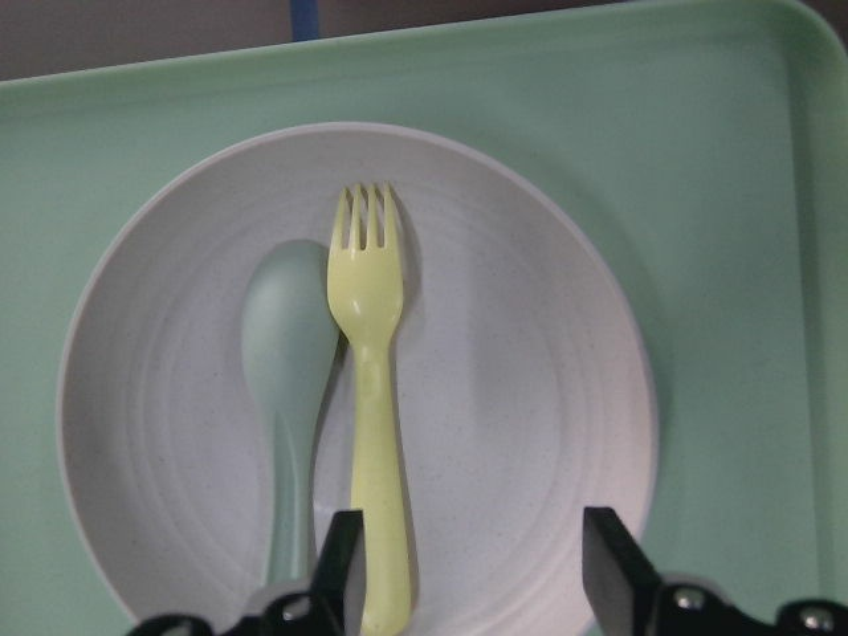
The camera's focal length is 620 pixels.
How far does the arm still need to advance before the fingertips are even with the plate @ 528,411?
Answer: Roughly 60 mm ahead of the tips.
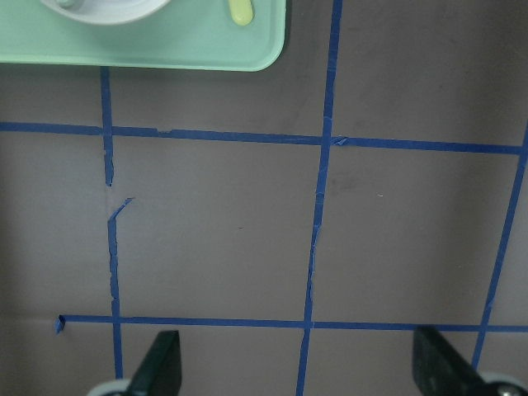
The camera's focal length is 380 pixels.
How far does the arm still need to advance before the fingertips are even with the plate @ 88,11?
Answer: Roughly 251 mm ahead of the tips.
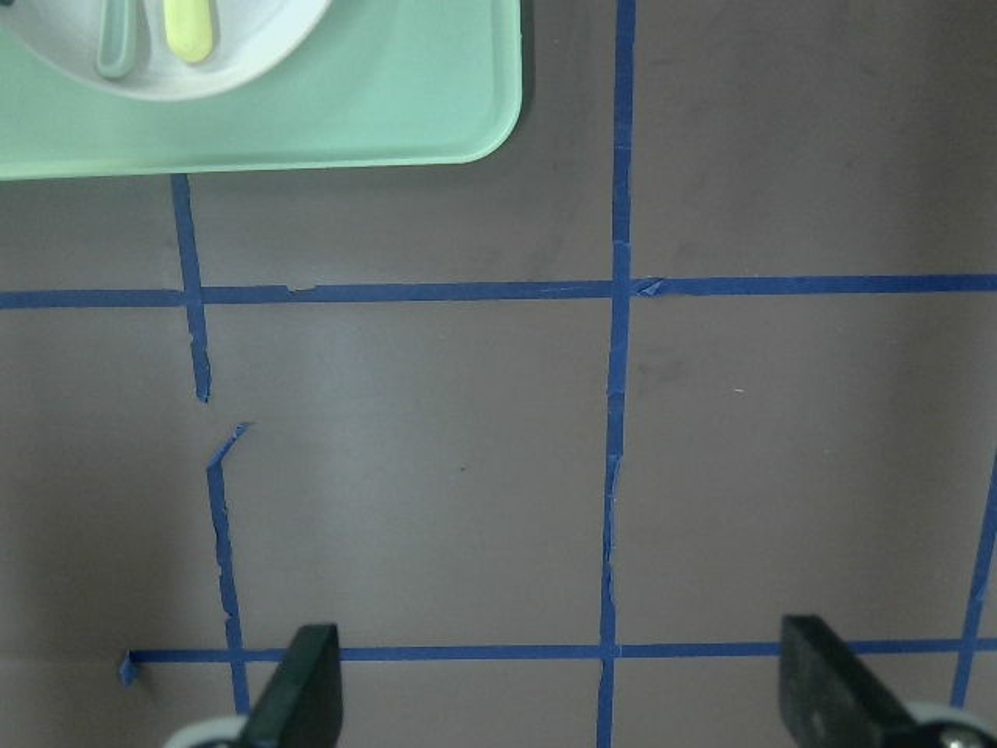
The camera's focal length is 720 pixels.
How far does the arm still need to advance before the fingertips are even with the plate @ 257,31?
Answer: Roughly 234 mm ahead of the tips.
